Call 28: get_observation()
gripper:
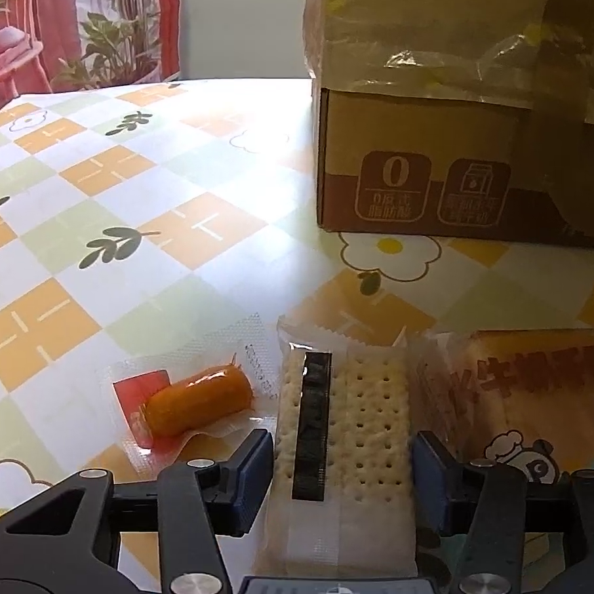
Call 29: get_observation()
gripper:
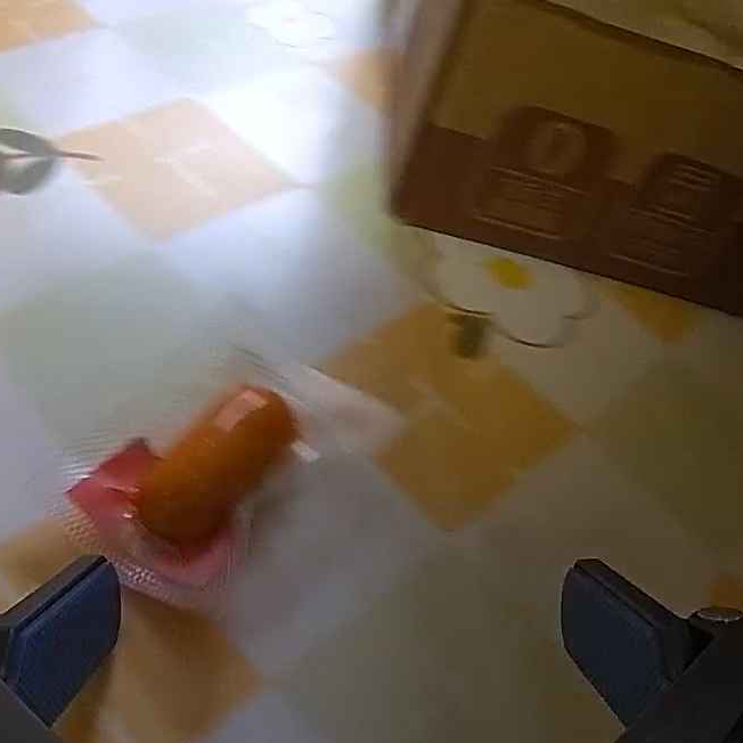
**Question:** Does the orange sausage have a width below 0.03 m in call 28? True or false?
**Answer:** true

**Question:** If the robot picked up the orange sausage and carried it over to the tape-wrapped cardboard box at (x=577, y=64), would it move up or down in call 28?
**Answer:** up

